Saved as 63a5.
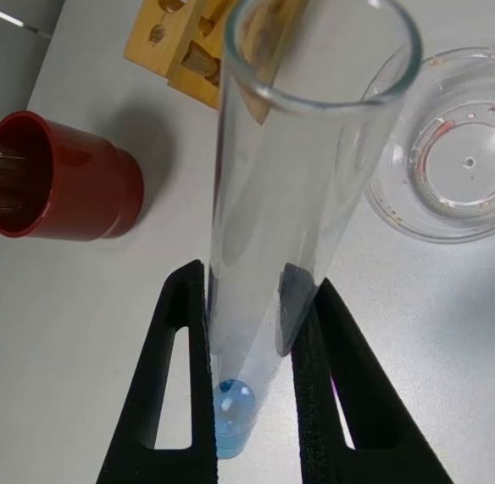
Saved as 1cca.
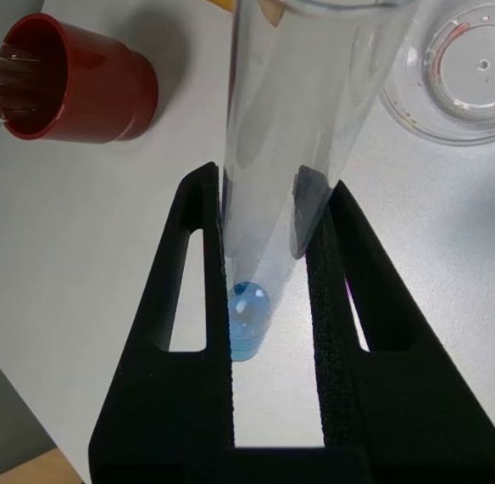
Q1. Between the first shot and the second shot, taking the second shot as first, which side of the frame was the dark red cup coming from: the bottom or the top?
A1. the top

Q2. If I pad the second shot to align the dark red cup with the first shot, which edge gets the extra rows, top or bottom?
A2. top

